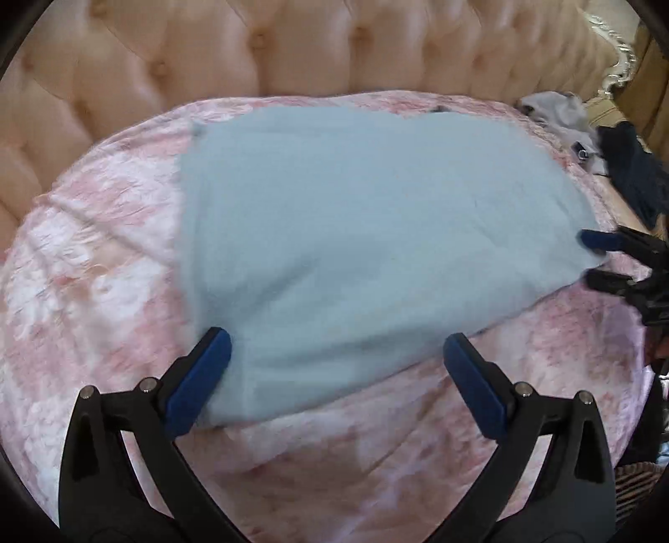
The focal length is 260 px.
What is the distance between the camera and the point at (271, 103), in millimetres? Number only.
246
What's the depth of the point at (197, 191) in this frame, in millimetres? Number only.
160
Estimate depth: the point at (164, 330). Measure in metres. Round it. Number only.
0.12
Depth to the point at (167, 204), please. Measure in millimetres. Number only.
150
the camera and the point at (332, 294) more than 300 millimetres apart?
nope
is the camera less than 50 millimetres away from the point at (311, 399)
nope
